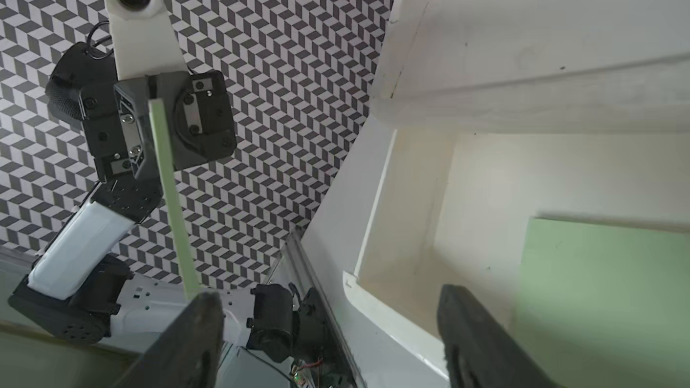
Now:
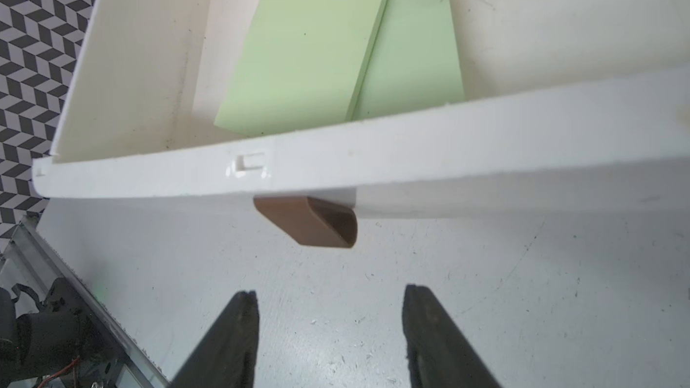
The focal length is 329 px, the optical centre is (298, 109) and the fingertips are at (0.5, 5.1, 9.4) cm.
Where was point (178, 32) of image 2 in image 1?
[429, 184]
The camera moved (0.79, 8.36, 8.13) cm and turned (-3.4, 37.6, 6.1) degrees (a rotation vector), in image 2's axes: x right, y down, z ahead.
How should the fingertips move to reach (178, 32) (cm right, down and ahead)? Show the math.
Match in image 1: (429, 184)
Lens distortion: small, but non-square pixels can throw off triangulation
Depth by eye ≈ 19.5 cm
Right of the camera ≈ -7.2 cm
Down from the camera ≈ -4.3 cm
From the fingertips = (right, down, depth) - fingertips = (-7.2, -4.3, 19.5) - (0.5, 5.1, 9.4) = (-7.7, -9.4, 10.1) cm
Is that point where the fingertips would close? no
